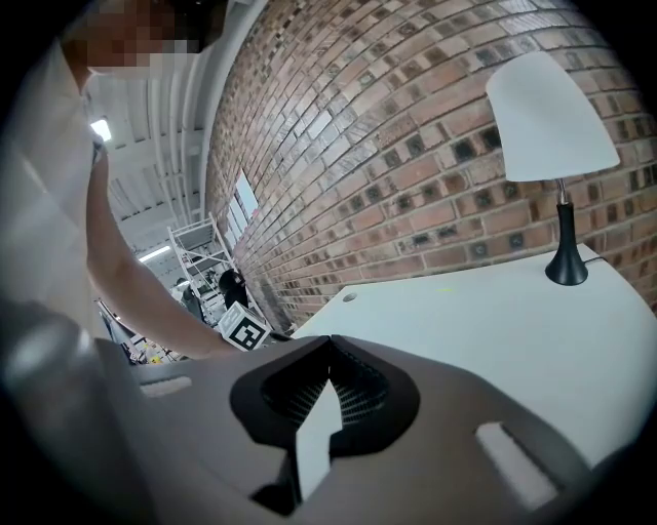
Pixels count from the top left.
How far into the scene is point x=211, y=212, counting from the camera in meters? Roughly is fine. Return JSON.
Answer: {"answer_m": 1.85}
Which object, point x=353, y=235 or point x=386, y=163, has more distance to the camera? Return JSON.
Answer: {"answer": "point x=353, y=235"}
Checking: how far is point x=434, y=281 from my camera right now in meters? Roughly is fine. Return JSON.
Answer: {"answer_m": 0.39}
For this image, determine the depth of point x=257, y=304. Give it in meters. Roughly is fine. Return JSON.
Answer: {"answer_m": 2.02}
Distance of point x=365, y=235 from the lens in meters? Roughly is fine. Return JSON.
Answer: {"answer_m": 0.52}
